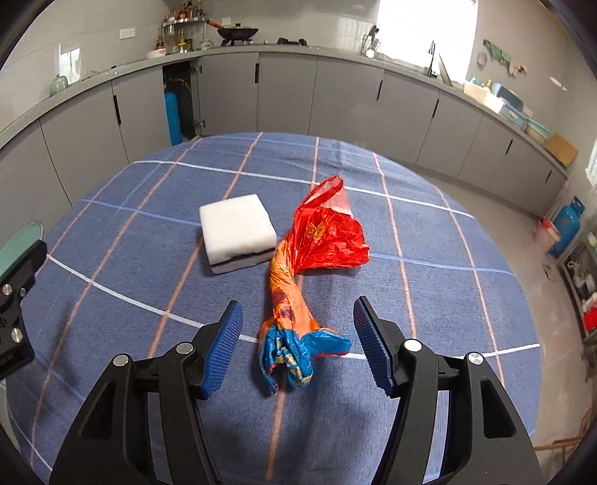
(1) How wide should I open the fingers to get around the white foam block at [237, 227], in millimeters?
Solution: 53 mm
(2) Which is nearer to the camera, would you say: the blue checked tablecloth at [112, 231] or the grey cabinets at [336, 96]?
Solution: The blue checked tablecloth
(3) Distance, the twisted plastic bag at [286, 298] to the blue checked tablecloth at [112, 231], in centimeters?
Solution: 19.4 cm
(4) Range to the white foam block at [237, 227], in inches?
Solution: 6.7 in
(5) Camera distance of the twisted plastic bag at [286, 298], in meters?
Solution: 0.136 m
